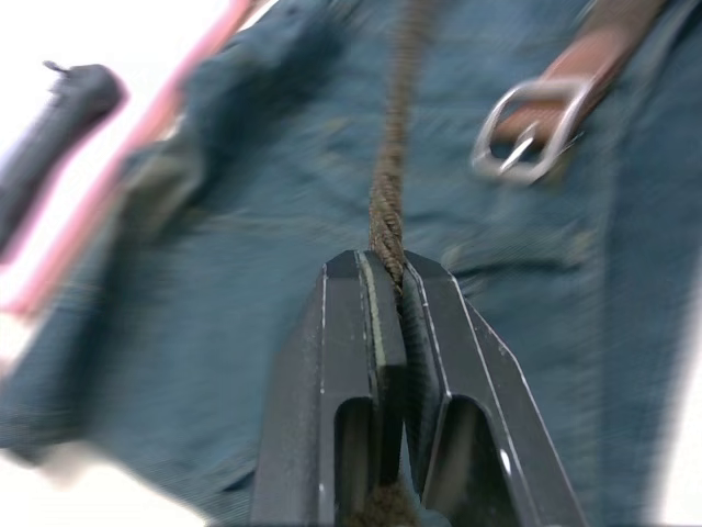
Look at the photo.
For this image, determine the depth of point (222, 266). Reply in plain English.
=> Point (222, 266) is at a depth of 0.277 m.
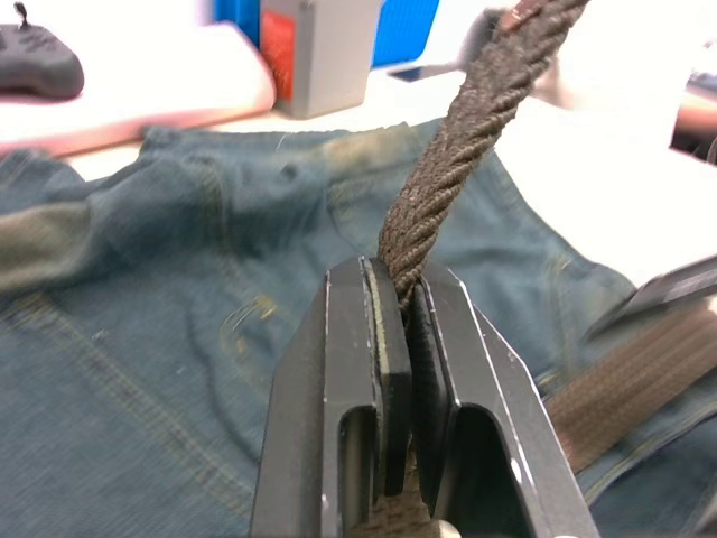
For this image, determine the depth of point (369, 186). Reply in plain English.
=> Point (369, 186) is at a depth of 0.324 m.
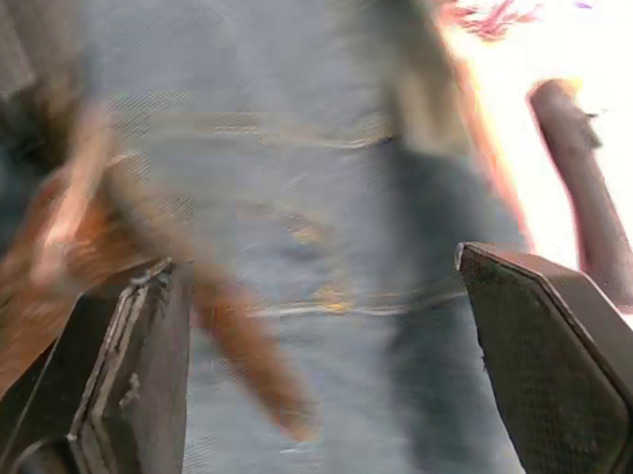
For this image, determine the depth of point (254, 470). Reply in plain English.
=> Point (254, 470) is at a depth of 0.164 m.
